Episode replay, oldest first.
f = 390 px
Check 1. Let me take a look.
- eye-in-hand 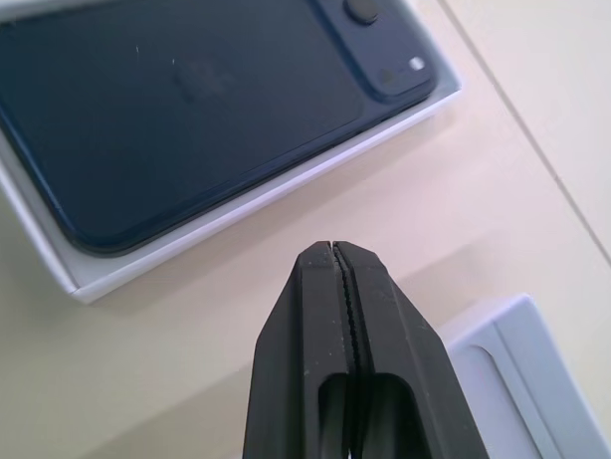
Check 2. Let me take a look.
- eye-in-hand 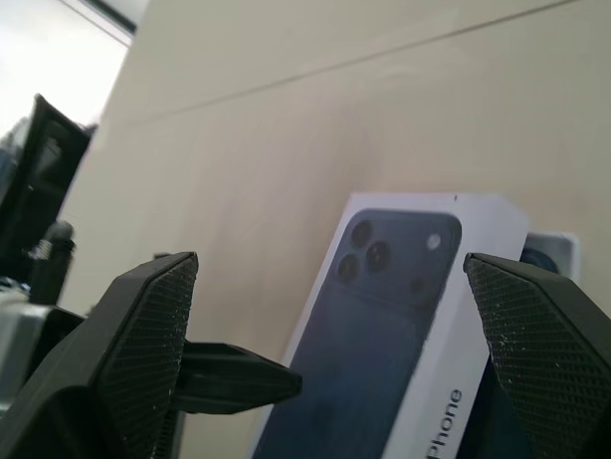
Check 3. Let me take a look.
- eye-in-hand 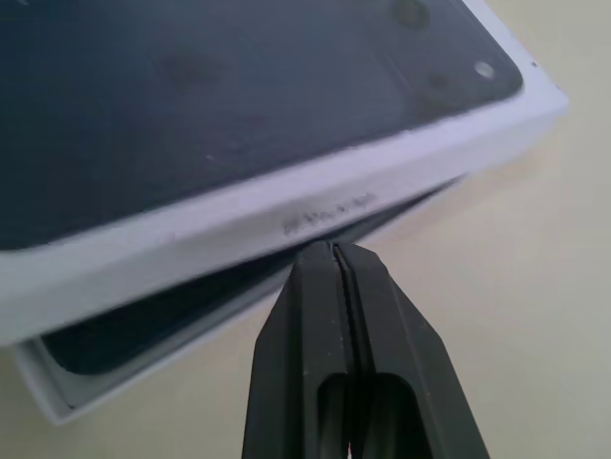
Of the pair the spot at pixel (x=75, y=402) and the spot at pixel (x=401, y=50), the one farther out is the spot at pixel (x=401, y=50).
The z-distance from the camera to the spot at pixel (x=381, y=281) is 75 millimetres.
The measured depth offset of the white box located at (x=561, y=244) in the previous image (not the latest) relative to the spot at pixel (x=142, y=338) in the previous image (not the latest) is 88 millimetres.
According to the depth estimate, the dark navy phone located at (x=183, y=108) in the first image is 139 millimetres from the camera.
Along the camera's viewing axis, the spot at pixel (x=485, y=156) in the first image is 214 millimetres out.
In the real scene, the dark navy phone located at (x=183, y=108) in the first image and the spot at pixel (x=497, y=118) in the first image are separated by 179 millimetres, point to point.
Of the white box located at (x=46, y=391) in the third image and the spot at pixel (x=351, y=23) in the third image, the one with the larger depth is the spot at pixel (x=351, y=23) in the third image.
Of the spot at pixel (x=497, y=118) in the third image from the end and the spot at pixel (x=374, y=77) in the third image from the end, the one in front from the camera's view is the spot at pixel (x=374, y=77) in the third image from the end.
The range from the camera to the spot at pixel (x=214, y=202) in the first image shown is 136 millimetres.
